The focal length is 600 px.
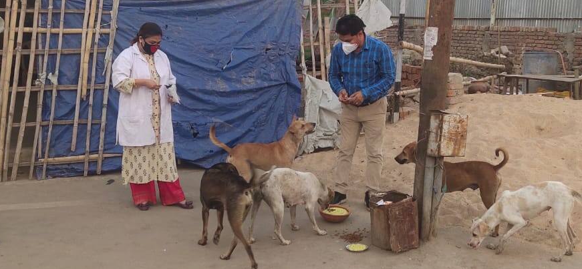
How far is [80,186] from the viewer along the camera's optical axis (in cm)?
646

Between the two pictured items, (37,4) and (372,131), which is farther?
(37,4)

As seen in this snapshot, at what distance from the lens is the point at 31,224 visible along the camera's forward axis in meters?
5.19

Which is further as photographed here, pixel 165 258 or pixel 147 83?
pixel 147 83

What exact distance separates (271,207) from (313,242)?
0.45 m

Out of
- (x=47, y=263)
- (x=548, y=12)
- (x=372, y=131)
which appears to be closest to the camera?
(x=47, y=263)

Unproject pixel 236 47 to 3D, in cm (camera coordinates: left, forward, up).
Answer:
(67, 727, 106)

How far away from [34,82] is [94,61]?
28.8 inches

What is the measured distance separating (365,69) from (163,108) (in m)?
1.92

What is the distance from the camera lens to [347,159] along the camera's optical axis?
549 cm

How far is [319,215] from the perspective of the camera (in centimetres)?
557

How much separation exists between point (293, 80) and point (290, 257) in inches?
135

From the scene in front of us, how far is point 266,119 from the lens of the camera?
754 cm

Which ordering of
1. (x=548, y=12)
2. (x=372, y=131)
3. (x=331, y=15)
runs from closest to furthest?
(x=372, y=131), (x=331, y=15), (x=548, y=12)

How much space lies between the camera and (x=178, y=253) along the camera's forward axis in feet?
14.9

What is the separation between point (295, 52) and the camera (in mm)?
7543

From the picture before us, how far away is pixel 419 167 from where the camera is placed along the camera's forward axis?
4.65 m

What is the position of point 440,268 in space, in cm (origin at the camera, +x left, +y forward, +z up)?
(-105, 419, -94)

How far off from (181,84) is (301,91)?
1.54m

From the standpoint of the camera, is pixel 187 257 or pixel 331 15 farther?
pixel 331 15

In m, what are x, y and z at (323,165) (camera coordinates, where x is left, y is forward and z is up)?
(-0.40, 7.26, -0.37)

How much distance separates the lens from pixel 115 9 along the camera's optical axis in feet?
22.0

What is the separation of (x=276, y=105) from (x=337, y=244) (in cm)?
314
